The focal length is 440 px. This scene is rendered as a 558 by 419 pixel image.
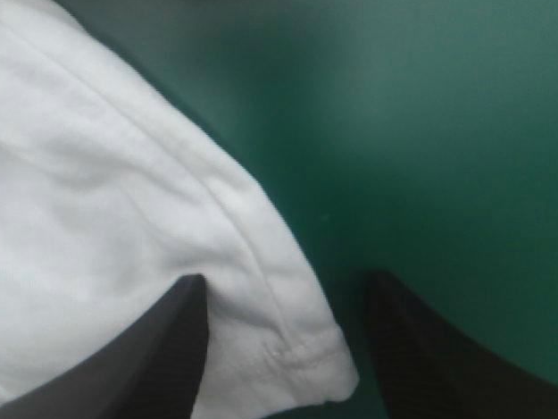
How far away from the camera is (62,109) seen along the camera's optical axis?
0.320 ft

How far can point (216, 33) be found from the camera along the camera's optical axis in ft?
0.34

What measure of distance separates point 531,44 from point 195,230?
9.4 centimetres

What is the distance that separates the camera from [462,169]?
0.376 ft

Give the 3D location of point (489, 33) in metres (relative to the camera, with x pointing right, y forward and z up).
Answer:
(0.050, 0.104, 0.042)

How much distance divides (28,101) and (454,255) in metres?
0.11

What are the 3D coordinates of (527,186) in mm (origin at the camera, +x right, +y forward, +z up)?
(65, 116, 6)

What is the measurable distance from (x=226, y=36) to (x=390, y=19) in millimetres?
39

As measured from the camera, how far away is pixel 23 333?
11.9 cm

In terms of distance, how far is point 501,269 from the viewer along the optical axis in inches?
4.89

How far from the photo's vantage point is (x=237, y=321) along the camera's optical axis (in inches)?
4.71

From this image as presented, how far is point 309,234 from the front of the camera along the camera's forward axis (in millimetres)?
120

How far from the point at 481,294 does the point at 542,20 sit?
73 millimetres

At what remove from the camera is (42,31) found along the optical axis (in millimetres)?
94

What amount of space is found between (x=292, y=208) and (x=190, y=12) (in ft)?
0.18

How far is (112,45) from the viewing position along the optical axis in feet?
0.34

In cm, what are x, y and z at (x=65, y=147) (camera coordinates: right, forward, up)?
(-4.9, 10.2, 1.4)

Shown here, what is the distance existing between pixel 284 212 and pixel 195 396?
5.0cm
